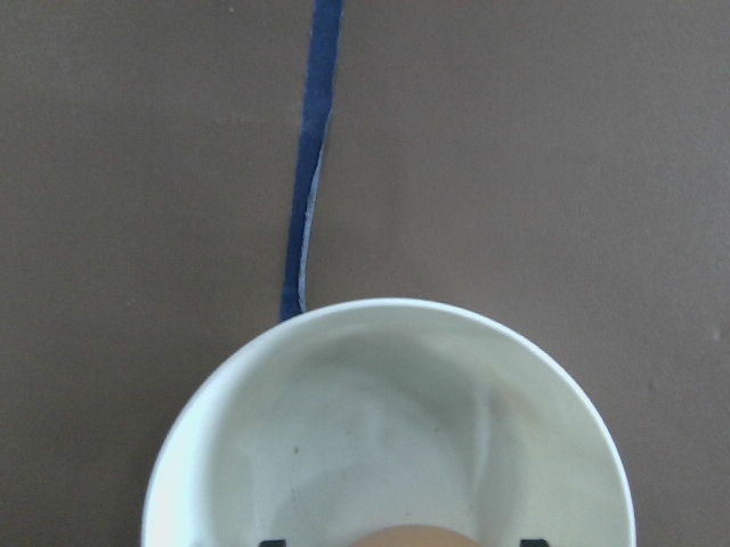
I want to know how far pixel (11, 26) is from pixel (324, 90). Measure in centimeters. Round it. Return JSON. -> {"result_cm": 11}
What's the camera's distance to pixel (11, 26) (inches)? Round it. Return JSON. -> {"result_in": 7}
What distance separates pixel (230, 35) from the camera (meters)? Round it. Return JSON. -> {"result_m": 0.18}
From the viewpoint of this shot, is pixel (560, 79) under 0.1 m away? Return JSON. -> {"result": false}
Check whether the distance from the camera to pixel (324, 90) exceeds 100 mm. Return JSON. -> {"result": true}
